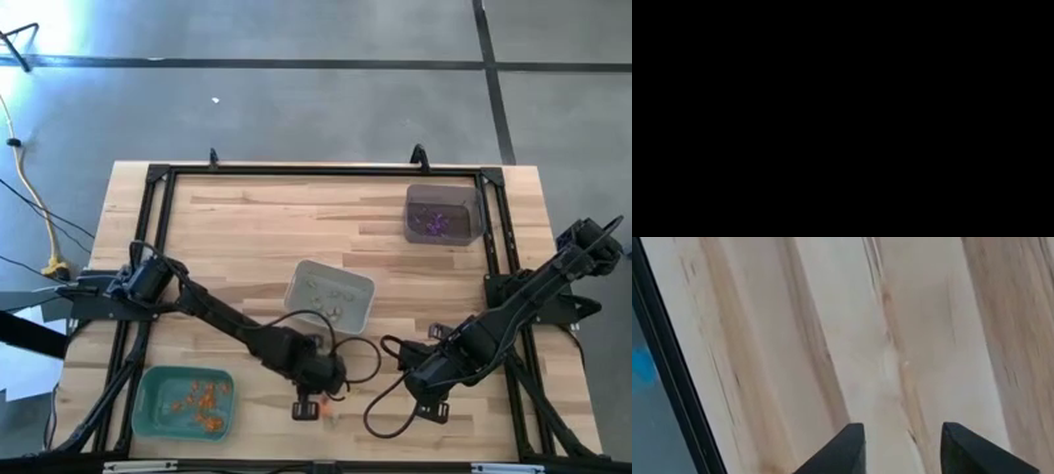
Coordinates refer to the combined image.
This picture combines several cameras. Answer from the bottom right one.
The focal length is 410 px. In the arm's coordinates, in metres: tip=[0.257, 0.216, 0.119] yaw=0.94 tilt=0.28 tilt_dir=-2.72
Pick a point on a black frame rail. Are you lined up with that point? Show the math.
Black frame rail: at (662, 332)
Spot straight below the gripper: (944, 354)
Gap right in the picture: about -0.177 m
Gap up in the picture: about 0.008 m
Picture right, in the arm's axes = (cos(yaw), sin(yaw)) = (cos(0.94), sin(0.94)) = (0.590, 0.808)
Picture up, in the arm's axes = (-sin(yaw), cos(yaw)) = (-0.808, 0.590)
Move = gap right * picture right + gap up * picture up = -0.177 * (0.590, 0.808) + 0.008 * (-0.808, 0.590) = (-0.111, -0.138) m
New position = tip + move = (0.257, 0.216) + (-0.111, -0.138) = (0.146, 0.078) m
Length of the move = sqrt((-0.111)^2 + (-0.138)^2) = 0.177 m
Lined up (within 0.02 m)? 0.177 >= 0.02, so no
